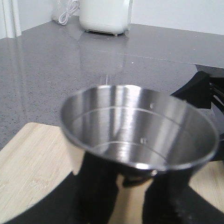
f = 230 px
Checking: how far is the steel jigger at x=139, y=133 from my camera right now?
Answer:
roughly 99 millimeters
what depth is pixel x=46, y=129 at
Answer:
roughly 333 millimeters
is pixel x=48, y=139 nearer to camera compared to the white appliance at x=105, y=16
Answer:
yep
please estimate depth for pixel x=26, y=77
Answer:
roughly 519 millimeters
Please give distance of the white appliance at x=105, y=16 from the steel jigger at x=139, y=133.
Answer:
roughly 869 millimeters
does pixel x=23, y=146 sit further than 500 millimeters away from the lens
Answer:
nope
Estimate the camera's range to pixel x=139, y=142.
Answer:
roughly 101 millimeters
